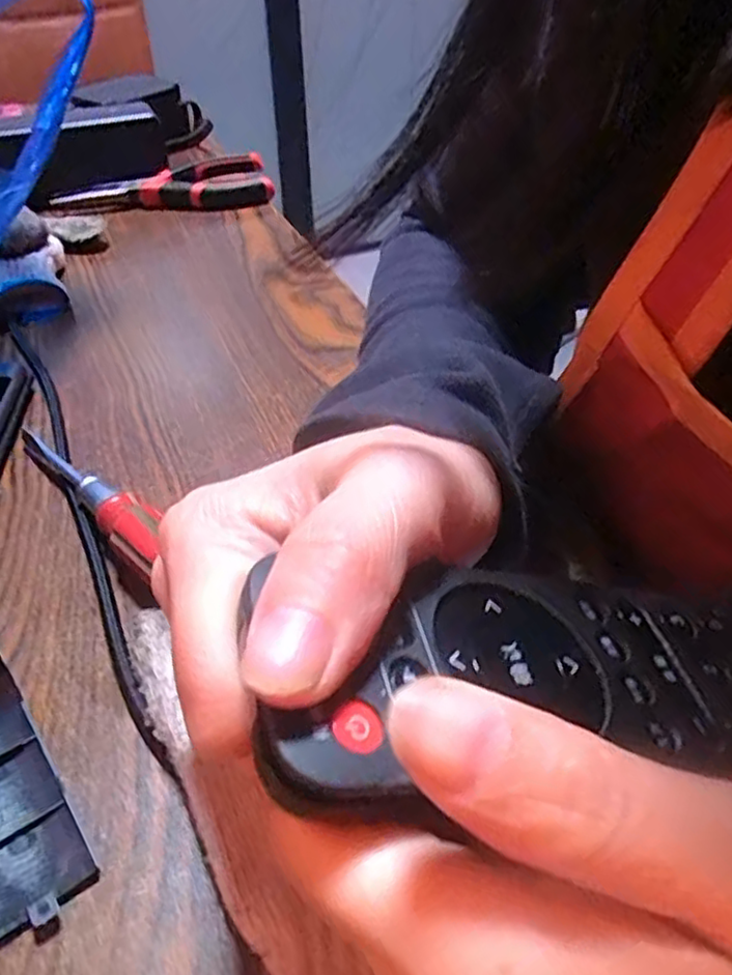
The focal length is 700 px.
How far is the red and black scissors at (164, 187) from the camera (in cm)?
50.7
